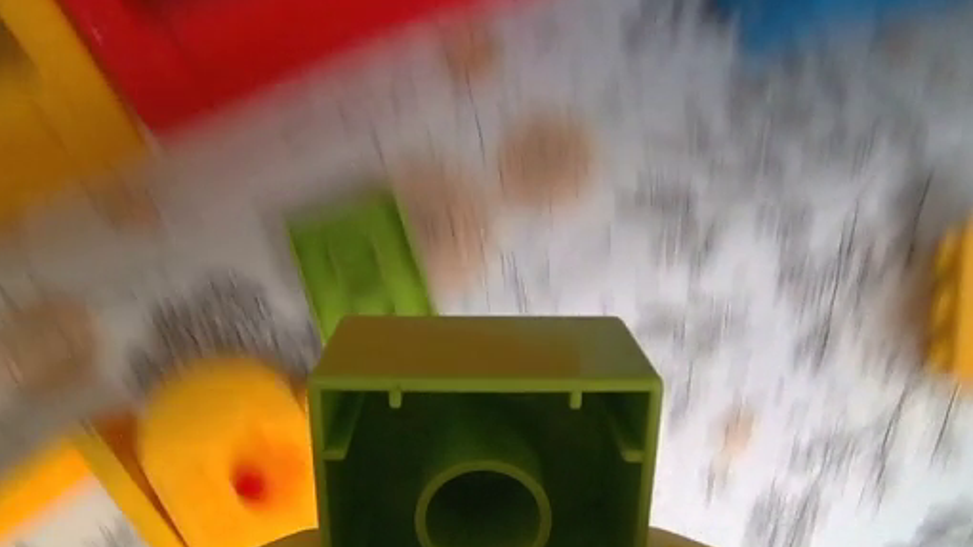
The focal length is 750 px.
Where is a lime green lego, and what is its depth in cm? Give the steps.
Pixel: (483, 412)
Edge pixels: (321, 533), (647, 533)
Span in the image = 647 - 321 = 326 px
Real span ≈ 3.0 cm
Distance from the camera = focal length * real span / span in the image = 750 * 3.0 / 326 = 6.9 cm
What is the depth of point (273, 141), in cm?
20.7
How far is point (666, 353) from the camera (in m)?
0.219
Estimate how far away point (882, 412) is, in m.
0.227
